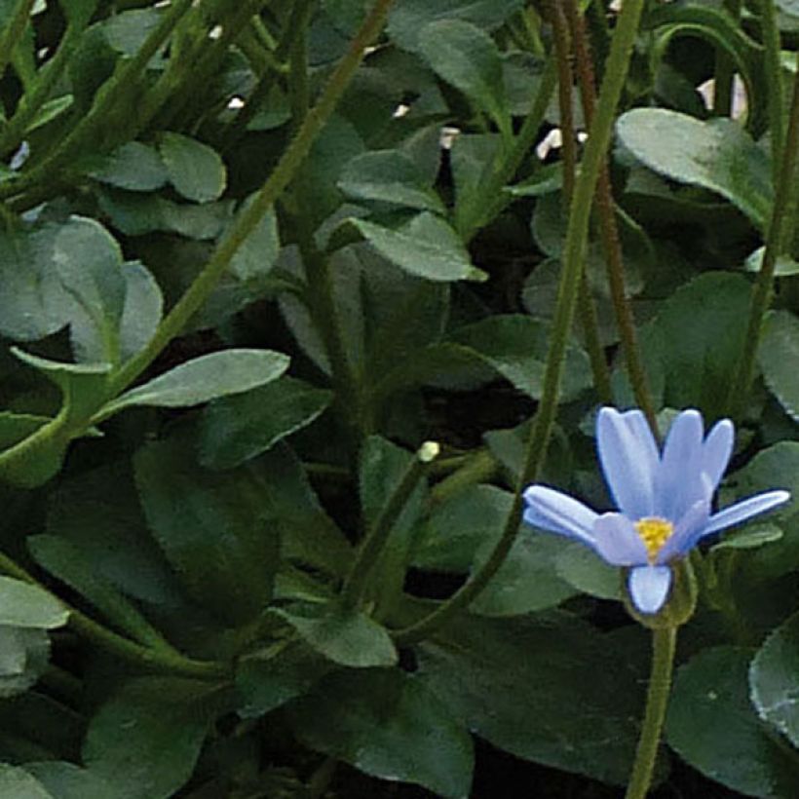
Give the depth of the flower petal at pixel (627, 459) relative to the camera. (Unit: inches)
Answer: 12.2
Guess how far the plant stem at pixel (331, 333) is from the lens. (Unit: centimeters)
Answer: 41.3
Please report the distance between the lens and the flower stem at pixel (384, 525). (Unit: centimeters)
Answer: 35.8
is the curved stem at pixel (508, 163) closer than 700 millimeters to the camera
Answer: Yes
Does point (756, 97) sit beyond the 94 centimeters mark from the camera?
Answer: No
